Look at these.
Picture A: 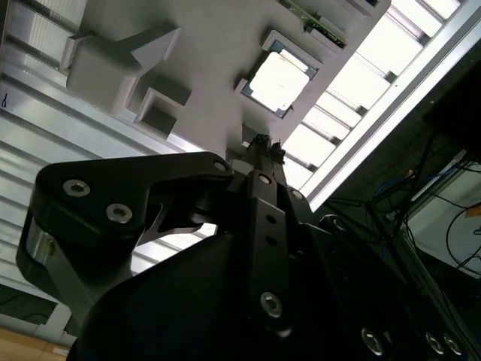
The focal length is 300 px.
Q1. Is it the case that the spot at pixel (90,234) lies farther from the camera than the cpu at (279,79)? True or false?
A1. false

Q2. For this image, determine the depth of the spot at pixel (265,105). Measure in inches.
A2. ~11.0in

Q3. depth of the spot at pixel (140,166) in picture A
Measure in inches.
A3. ~3.8in

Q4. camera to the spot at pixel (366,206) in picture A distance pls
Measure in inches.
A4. ~49.8in

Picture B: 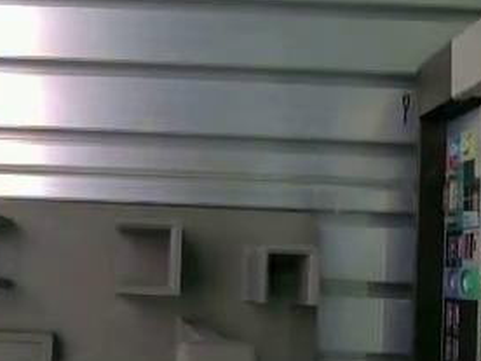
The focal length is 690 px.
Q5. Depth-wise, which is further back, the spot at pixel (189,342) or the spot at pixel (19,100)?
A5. the spot at pixel (19,100)

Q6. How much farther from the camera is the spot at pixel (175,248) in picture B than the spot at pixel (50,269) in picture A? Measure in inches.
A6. 10.4in

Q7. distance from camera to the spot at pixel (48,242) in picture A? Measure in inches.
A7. ~2.9in

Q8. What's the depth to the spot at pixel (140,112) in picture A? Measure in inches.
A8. ~10.2in

